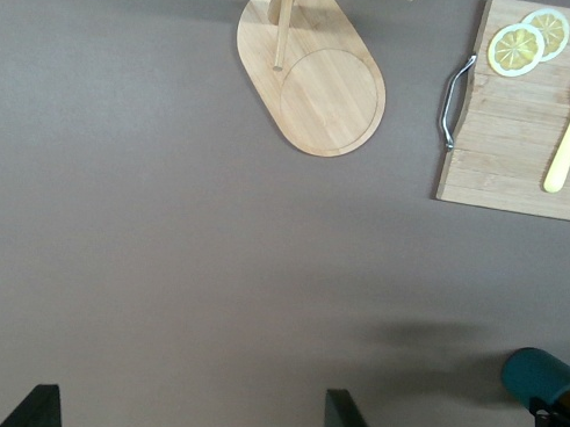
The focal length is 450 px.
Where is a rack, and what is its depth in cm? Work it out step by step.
Pixel: (317, 76)
Edges: (248, 74), (361, 38)
Size in pixels = sqrt((361 - 248)^2 + (74 - 38)^2) = 119 px
Real size ≈ 14.0 cm
Distance = focal length * real size / size in pixels = 450 * 14.0 / 119 = 52.9 cm
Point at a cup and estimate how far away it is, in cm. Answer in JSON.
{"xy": [543, 378], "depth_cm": 55.9}
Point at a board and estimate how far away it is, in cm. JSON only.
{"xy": [514, 146], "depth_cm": 55.0}
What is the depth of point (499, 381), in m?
0.63
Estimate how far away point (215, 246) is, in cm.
60.1
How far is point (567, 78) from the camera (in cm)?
53.2
